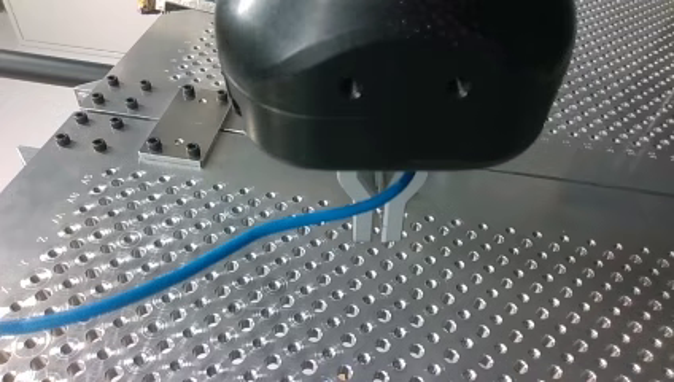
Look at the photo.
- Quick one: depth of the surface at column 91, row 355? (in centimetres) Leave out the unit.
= 26.0
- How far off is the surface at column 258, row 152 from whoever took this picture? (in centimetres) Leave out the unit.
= 39.5
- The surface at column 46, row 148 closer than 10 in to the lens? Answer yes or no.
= no
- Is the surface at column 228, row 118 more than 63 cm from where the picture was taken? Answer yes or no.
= no
